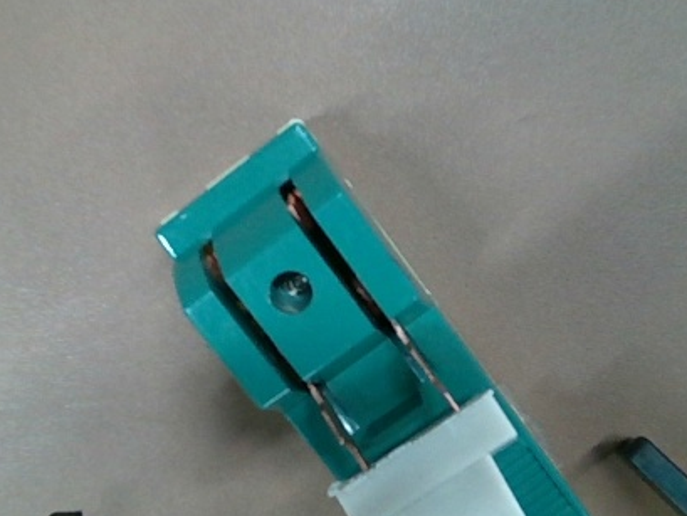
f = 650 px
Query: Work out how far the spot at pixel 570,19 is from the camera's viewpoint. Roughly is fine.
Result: Around 0.17m.
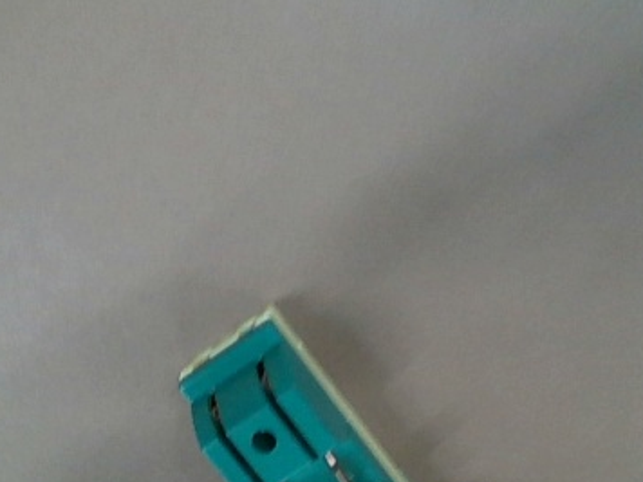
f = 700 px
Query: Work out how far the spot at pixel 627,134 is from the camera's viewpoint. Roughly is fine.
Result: Around 0.27m.
